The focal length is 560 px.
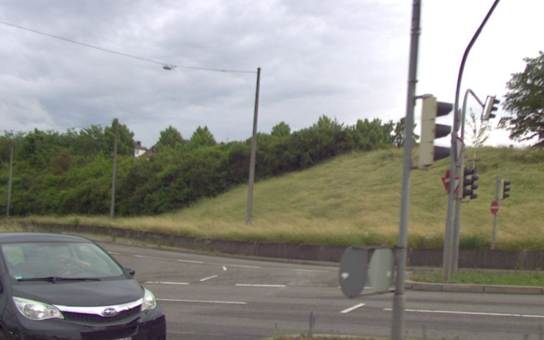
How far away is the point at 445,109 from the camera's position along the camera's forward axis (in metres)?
6.74

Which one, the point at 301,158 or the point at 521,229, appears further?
the point at 301,158

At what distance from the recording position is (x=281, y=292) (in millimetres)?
14549

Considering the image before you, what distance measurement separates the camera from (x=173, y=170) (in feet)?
187

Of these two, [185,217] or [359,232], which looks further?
[185,217]

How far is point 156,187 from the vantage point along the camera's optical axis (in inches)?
2235

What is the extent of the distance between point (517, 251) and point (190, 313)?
17588 millimetres

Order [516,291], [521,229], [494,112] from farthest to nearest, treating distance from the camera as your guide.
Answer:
[521,229]
[494,112]
[516,291]

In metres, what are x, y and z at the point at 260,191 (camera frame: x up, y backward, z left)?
(-1.87, -49.58, 1.03)

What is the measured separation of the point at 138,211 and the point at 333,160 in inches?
811

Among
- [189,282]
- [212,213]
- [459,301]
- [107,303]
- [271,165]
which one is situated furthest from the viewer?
[271,165]

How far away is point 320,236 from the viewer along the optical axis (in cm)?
3006

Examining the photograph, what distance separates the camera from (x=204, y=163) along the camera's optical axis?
2260 inches

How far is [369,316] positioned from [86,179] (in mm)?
71824

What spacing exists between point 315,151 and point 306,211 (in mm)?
15005

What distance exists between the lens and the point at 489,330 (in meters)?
8.90

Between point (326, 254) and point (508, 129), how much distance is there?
25118 mm

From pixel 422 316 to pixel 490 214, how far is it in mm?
15702

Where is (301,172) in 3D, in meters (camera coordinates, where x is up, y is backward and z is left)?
(-0.26, -52.35, -2.77)

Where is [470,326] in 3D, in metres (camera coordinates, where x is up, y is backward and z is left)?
(-2.60, -9.34, -3.41)

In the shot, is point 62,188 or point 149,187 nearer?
point 149,187

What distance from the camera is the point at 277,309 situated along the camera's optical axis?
11.5 meters

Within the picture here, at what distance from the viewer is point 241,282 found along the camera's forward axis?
55.6 feet
